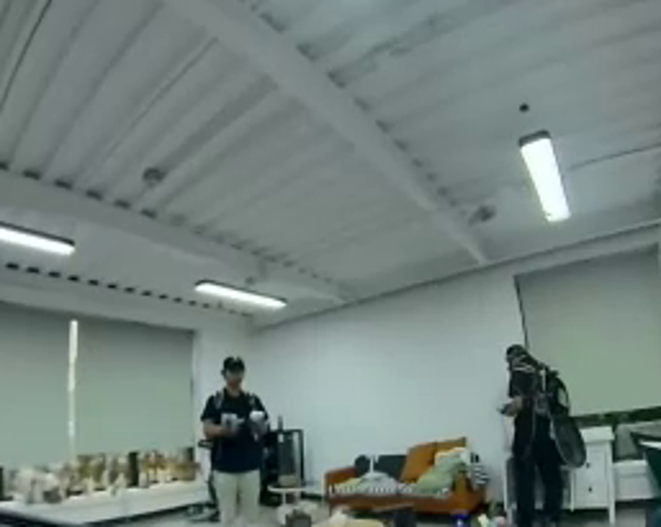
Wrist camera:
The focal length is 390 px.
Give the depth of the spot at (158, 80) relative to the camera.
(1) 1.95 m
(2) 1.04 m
1
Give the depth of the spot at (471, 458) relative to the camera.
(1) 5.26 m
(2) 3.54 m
2
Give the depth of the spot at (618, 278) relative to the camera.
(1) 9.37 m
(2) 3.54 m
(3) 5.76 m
2
